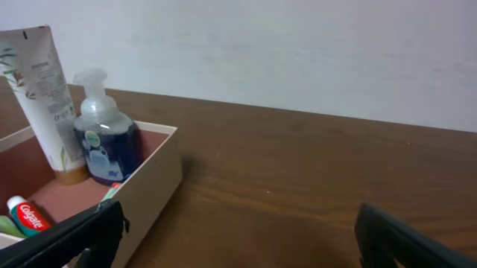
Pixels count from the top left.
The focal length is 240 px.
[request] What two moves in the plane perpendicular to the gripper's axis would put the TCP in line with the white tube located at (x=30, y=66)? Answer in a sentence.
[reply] To center the white tube located at (x=30, y=66) on the tool axis, the gripper moves 23.9 centimeters left and 2.6 centimeters up.
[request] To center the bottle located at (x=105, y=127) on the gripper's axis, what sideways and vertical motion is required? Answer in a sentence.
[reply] The alignment correction needed for the bottle located at (x=105, y=127) in the gripper frame is 16.2 centimeters left and 4.6 centimeters down.
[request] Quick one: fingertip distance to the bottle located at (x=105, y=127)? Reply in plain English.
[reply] Straight-line range from the fingertips to the bottle located at (x=105, y=127): 26.1 centimeters.
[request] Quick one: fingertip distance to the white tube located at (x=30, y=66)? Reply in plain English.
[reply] Straight-line range from the fingertips to the white tube located at (x=30, y=66): 31.9 centimeters.
